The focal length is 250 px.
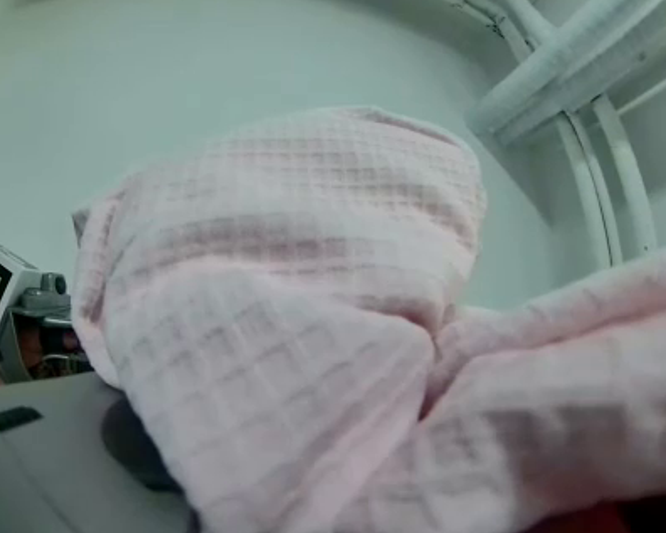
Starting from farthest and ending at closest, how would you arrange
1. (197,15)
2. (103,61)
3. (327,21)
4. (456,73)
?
(456,73) → (327,21) → (197,15) → (103,61)

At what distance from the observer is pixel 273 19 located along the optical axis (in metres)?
0.790

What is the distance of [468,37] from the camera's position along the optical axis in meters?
1.210

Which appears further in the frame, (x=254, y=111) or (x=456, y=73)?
(x=456, y=73)

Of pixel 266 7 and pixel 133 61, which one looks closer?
pixel 133 61

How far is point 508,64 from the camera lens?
1.055 metres

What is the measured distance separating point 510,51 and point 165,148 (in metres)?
1.876

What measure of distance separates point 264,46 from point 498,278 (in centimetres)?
136.9

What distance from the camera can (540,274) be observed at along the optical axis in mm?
1079

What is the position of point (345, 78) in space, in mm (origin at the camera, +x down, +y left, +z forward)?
(-766, -66, 863)

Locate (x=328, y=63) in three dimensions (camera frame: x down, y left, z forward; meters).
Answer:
(-0.841, 0.004, 0.847)

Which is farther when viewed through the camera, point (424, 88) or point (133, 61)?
point (424, 88)

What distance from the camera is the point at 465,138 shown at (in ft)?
3.357

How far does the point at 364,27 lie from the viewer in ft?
3.076

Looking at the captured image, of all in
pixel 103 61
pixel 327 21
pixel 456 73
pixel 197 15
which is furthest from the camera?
pixel 456 73

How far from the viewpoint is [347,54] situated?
0.881 metres

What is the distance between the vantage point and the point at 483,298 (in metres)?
0.942

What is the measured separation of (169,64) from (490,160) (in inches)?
57.99

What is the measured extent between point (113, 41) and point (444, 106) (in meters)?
1.553

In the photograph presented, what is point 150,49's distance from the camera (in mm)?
620

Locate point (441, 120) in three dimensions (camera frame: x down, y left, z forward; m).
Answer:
(-0.645, -0.512, 0.993)

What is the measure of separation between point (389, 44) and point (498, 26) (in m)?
0.713

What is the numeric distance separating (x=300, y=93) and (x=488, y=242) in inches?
38.02
